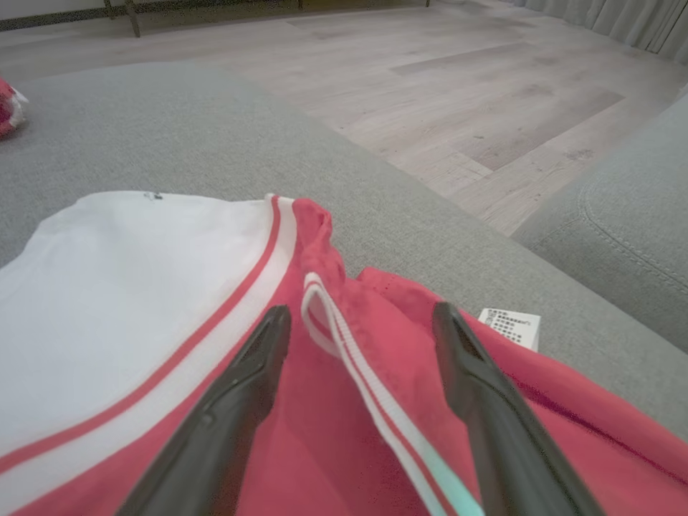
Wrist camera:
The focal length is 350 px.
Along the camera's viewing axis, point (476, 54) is 182.1 cm out.
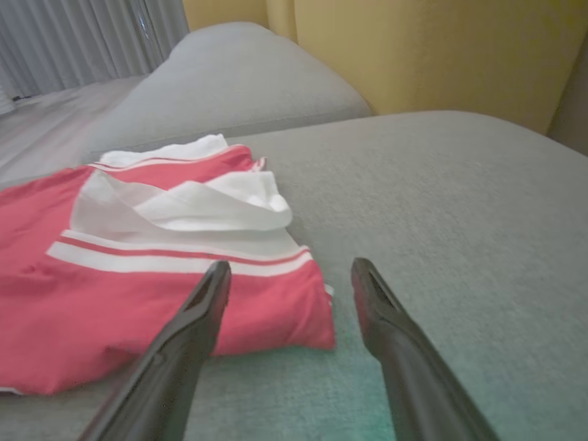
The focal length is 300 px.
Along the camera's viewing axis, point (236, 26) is 184.2 cm out.
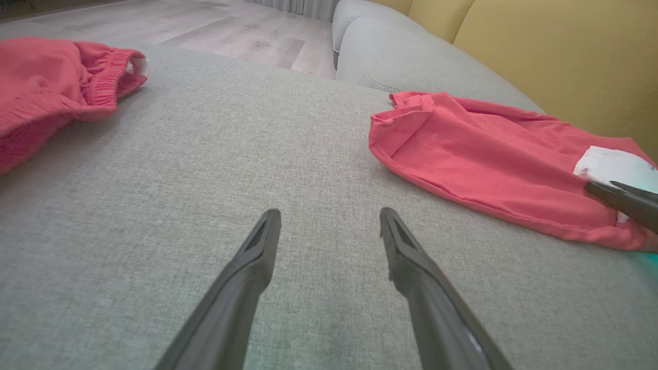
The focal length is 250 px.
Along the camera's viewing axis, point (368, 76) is 58.6 cm out.
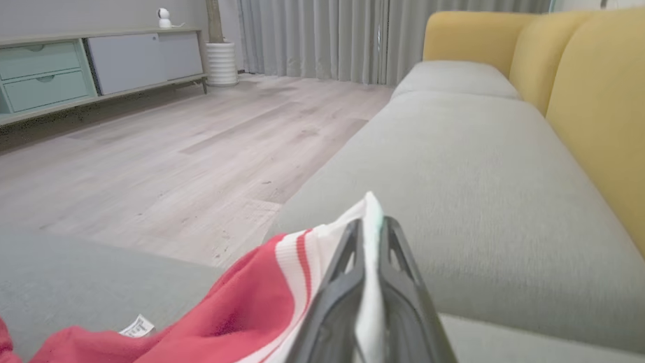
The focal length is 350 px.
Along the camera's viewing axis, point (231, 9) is 356.0 cm out.
